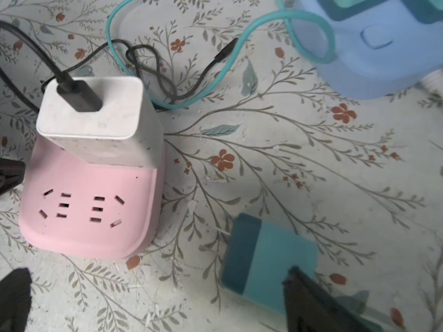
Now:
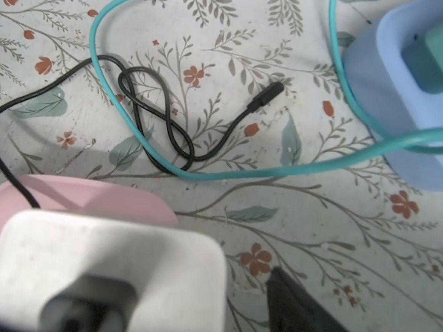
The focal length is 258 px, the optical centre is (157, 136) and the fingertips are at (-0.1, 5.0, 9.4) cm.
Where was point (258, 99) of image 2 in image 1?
[221, 51]
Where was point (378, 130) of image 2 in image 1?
[312, 58]
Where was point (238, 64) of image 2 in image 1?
[210, 33]
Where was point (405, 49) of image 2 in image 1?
out of view
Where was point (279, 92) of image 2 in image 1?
[235, 43]
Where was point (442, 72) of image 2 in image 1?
[334, 1]
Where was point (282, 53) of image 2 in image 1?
[243, 20]
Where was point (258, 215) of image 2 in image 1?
[224, 130]
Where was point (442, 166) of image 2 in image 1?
[347, 66]
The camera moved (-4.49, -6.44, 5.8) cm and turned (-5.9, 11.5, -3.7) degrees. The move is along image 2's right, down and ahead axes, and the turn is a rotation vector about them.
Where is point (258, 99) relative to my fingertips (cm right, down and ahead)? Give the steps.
In image 1: (221, 51)
Lens distortion: small
Corrected for the turn = (221, 51) rotated by (5.9, -11.5, 3.7) degrees = (176, 26)
Shift in x = 176 - 258 = -82 px
Pixels from centre = 176 - 157 = 19 px
Depth = (focal length * move right - pixels from centre * move ahead) / shift = (258 * (-4.49) - 19 * 5.8) / (-82) = (-1158.42 - 110.2) / (-82) = -1268.62 / (-82) = 15.5 cm
Right of the camera = (x - centre x) * depth / focal length = (258 - 157) * 15.5 / 258 = 6.1 cm
Down from the camera = (y - centre y) * depth / focal length = (99 - 136) * 15.5 / 258 = -2.2 cm
From the fingertips = (right, down, depth) - fingertips = (6.1, -2.2, 15.5) - (-0.1, 5.0, 9.4) = (6.2, -7.2, 6.1) cm
Would the fingertips close on that exact spot? no
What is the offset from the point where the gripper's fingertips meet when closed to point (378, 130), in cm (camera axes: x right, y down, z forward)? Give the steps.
In image 1: (312, 58)
Lens distortion: small
Corrected for the turn = (312, 58) rotated by (5.9, -11.5, 3.7) degrees = (257, 45)
Shift in x = 257 - 378 = -121 px
Pixels from centre = 257 - 157 = 100 px
Depth = (focal length * move right - pixels from centre * move ahead) / shift = (258 * (-4.49) - 100 * 5.8) / (-121) = (-1158.42 - 580) / (-121) = -1738.42 / (-121) = 14.4 cm
Right of the camera = (x - centre x) * depth / focal length = (378 - 157) * 14.4 / 258 = 12.3 cm
Down from the camera = (y - centre y) * depth / focal length = (130 - 136) * 14.4 / 258 = -0.3 cm
From the fingertips = (right, down, depth) - fingertips = (12.3, -0.3, 14.4) - (-0.1, 5.0, 9.4) = (12.4, -5.3, 5.0) cm
Would the fingertips close on that exact spot? no
